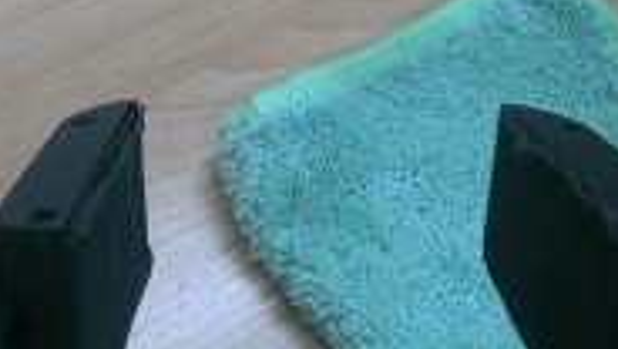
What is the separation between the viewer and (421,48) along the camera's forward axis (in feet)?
0.628

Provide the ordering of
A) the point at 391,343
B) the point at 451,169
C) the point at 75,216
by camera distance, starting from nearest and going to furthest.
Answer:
the point at 75,216 → the point at 391,343 → the point at 451,169

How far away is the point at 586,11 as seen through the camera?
0.208 m

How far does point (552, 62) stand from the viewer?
203mm

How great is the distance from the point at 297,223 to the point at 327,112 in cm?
2.8

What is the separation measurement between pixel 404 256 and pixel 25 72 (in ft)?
0.334

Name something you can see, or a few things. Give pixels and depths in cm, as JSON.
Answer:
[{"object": "towel", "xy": [434, 189], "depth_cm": 17.6}]

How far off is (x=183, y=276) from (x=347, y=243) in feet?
0.122

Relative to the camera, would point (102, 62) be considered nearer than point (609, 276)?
No

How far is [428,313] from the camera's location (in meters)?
0.160

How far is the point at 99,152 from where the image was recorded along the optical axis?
8.2 centimetres

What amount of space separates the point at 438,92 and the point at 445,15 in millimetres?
24

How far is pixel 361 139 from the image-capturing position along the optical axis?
0.173 m

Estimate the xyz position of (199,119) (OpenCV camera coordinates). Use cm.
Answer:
(-2.7, -1.4, 18.0)

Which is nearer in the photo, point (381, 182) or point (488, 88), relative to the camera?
point (381, 182)

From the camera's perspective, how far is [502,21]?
203 millimetres

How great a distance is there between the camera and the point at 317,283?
0.511 feet

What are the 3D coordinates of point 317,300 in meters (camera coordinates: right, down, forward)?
(0.002, 0.027, 0.155)
